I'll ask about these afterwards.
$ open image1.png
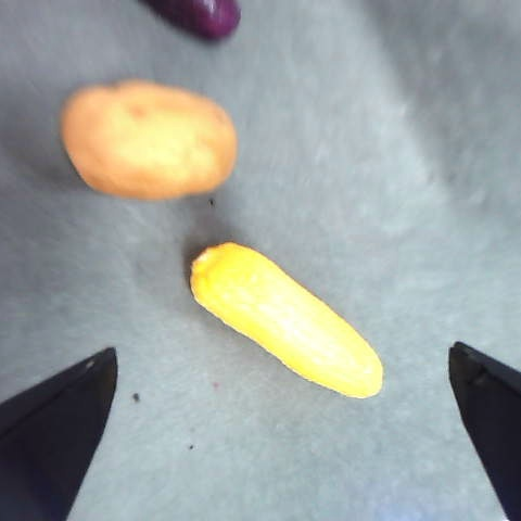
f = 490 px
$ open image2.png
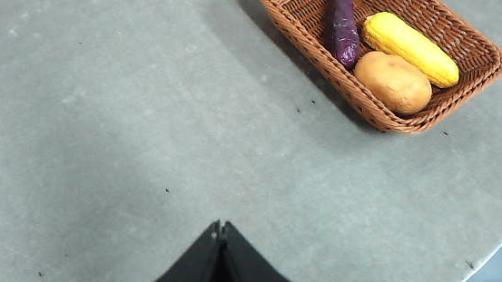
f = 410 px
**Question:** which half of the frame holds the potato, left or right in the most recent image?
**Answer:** right

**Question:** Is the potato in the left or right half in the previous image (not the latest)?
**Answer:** left

